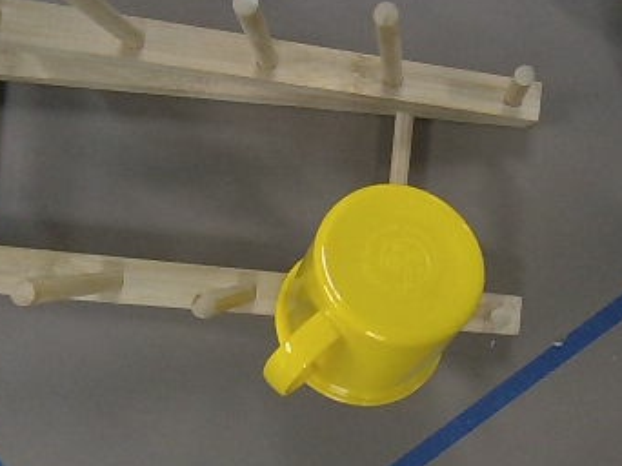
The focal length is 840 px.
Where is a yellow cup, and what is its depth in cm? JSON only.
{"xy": [384, 288], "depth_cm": 30.6}
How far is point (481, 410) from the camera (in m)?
0.41
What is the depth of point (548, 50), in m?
0.41
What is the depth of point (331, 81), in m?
0.38
